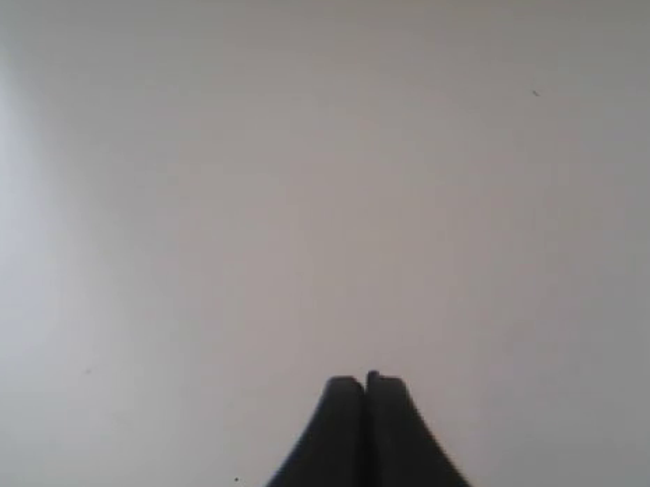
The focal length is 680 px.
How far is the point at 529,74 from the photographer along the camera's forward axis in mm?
419

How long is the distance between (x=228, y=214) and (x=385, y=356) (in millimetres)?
122

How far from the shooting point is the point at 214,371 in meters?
0.280

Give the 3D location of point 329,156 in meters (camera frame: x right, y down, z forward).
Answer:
(0.003, -0.048, 0.379)

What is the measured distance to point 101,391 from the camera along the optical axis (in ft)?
0.916

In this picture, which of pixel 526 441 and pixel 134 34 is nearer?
pixel 526 441

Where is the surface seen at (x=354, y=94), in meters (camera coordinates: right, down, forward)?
(0.019, -0.092, 0.423)

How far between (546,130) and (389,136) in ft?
0.284

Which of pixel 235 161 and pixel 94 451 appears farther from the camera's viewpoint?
pixel 235 161

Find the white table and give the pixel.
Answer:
[329, 151]

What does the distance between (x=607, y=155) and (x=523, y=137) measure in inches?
1.76

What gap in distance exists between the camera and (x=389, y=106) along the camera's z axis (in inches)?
16.14

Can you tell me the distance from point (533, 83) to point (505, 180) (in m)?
0.096

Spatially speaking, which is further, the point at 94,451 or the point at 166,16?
the point at 166,16

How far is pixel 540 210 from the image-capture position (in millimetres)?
332

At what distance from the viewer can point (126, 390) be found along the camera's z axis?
278 mm

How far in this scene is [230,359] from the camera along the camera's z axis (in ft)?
0.933

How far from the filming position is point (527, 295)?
0.293m
